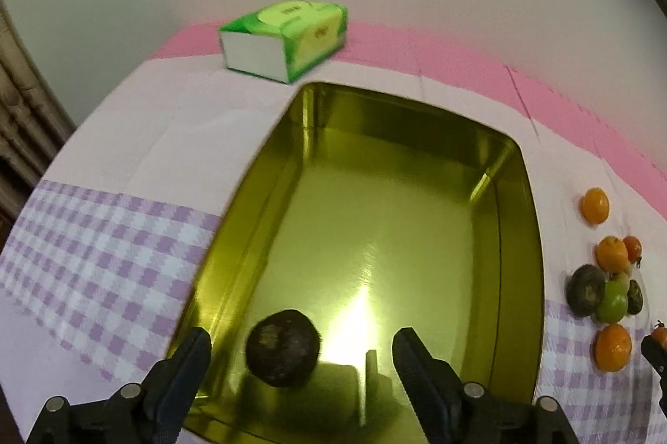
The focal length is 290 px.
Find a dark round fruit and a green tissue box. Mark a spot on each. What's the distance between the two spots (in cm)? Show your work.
Dark round fruit: at (284, 344), depth ≈ 13.5 cm
Green tissue box: at (276, 42), depth ≈ 23.1 cm
Gap in the image plane ≈ 25.3 cm
Depth gap = 23.1 − 13.5 = 9.6 cm
Straight-line distance = √(gap in the image plane² + depth gap²) = √(25.3² + 9.6²) = 27.1 cm
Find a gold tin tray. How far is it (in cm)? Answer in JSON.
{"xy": [378, 214], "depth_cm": 19.7}
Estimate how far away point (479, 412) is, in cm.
6.0
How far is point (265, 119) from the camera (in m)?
0.247
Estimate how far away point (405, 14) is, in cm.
31.0
